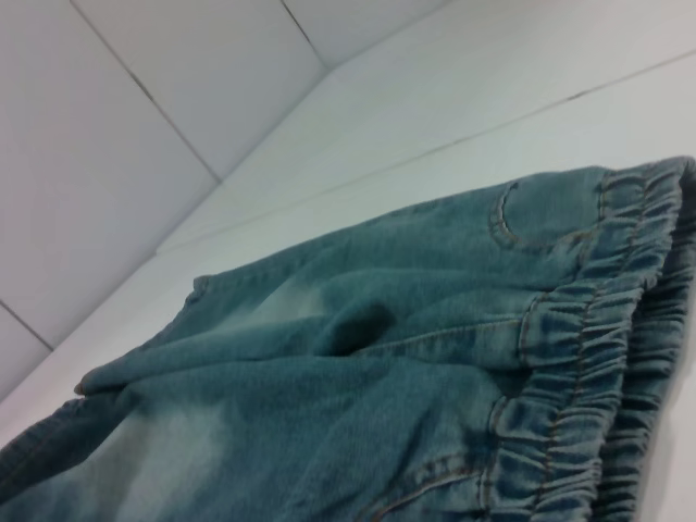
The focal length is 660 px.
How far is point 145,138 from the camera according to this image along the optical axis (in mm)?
1035

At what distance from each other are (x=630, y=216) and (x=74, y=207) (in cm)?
84.5

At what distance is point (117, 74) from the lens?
3.330 ft

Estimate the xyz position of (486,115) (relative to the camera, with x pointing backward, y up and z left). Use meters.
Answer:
(-0.601, 0.134, -0.120)

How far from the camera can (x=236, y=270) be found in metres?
0.629

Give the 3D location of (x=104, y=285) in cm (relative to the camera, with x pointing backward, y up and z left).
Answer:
(-96.8, -3.3, 36.4)

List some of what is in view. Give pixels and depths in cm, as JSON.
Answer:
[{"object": "pocket", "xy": [549, 212], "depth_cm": 33.5}]

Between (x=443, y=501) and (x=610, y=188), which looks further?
(x=610, y=188)

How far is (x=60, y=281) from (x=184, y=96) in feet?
1.201

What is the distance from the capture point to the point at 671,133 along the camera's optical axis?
388mm

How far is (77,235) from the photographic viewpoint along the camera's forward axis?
0.949 metres

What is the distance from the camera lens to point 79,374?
2.400ft

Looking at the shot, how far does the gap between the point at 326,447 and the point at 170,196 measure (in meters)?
0.839

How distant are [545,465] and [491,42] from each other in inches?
26.38

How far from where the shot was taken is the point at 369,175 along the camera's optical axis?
0.674 meters

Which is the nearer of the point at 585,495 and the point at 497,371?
the point at 585,495

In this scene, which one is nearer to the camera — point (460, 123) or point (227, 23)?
point (460, 123)

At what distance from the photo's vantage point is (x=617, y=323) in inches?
9.33
